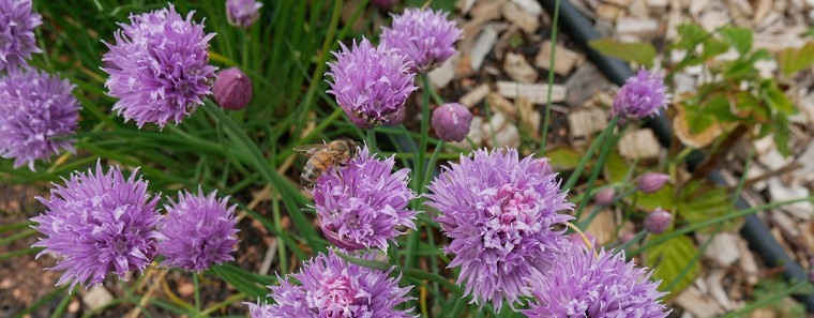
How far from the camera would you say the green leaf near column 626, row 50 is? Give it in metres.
0.493 metres
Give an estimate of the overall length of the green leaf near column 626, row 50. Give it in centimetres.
3.2 centimetres
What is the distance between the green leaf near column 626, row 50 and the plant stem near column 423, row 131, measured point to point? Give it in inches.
6.4 inches
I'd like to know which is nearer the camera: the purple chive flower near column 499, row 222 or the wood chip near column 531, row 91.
the purple chive flower
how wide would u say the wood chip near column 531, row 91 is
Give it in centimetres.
1.0 centimetres
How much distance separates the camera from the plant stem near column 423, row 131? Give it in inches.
14.6 inches
